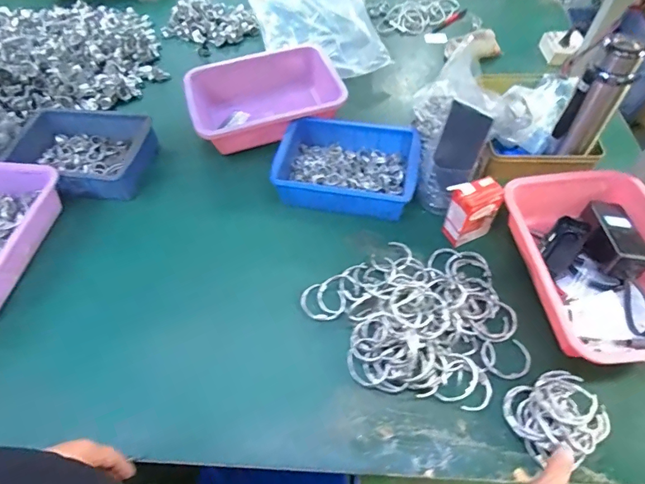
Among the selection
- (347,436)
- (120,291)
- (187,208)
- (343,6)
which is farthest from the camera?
(343,6)

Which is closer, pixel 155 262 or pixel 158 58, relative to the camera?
pixel 155 262

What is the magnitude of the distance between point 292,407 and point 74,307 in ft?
1.429

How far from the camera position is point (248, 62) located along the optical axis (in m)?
0.865

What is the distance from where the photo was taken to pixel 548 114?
76.3 cm

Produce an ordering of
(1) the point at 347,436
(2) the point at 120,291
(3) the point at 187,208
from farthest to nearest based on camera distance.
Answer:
(3) the point at 187,208 → (2) the point at 120,291 → (1) the point at 347,436

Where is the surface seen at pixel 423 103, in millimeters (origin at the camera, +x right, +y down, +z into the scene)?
(186, -254, 732)

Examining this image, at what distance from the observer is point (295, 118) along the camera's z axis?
763 millimetres

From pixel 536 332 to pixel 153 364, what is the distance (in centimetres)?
65.2

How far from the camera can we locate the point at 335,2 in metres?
0.978

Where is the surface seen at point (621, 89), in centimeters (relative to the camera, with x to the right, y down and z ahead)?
(46.2, -23.6, 61.0)

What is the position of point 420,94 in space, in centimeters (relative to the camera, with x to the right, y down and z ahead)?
(18.1, -27.2, 73.5)

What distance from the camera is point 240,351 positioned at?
2.562 ft

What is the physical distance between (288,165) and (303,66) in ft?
0.916

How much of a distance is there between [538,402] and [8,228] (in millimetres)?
860

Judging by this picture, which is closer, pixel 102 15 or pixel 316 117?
pixel 316 117

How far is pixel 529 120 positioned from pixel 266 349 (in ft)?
2.191

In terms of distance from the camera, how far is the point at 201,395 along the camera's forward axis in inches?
30.38

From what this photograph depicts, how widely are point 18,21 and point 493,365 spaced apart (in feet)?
4.331

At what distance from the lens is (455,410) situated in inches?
20.89

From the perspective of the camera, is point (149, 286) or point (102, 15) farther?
point (102, 15)

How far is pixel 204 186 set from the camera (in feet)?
2.658

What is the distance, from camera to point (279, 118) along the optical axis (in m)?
0.757
